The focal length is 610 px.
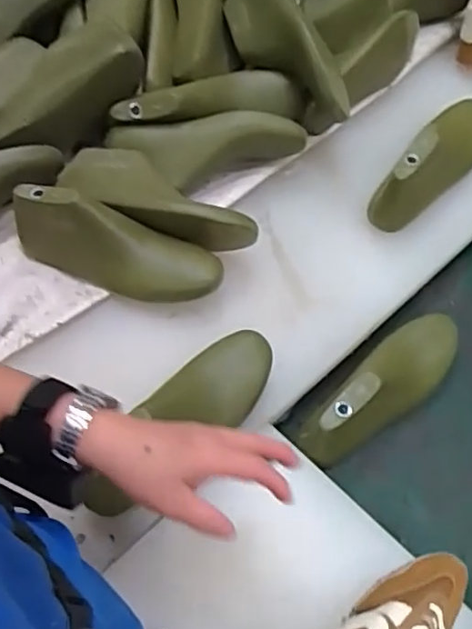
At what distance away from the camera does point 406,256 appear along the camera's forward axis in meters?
0.77

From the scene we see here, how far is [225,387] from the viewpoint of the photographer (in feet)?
2.08

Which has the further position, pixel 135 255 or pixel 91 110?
pixel 91 110

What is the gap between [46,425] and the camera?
0.39 m

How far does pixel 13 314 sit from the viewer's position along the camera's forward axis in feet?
2.17

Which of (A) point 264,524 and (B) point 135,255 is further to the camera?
(B) point 135,255

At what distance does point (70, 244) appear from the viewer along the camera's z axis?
0.67m

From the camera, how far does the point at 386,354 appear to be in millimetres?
656

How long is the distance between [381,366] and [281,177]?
301mm

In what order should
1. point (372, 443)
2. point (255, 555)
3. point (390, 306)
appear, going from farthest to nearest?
point (390, 306), point (372, 443), point (255, 555)

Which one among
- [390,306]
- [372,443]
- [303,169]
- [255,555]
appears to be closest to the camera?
[255,555]

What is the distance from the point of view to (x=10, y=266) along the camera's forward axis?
70.5 cm

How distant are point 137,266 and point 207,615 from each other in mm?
359

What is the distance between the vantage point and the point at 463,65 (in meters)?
0.95

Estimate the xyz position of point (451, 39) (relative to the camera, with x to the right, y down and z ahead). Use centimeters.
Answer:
(31.4, -39.3, 96.7)

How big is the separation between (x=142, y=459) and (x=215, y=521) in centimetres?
6.8

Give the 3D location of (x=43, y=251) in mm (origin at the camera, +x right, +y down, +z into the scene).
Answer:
(-217, -68, 698)

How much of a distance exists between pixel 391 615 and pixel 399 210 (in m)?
0.48

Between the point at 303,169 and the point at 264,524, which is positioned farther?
the point at 303,169

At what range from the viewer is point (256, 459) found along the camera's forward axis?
1.358ft

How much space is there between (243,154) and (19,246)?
29.4cm

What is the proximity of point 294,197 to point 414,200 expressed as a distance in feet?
0.48

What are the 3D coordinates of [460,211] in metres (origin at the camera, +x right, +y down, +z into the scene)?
(0.290, -0.129, 0.819)
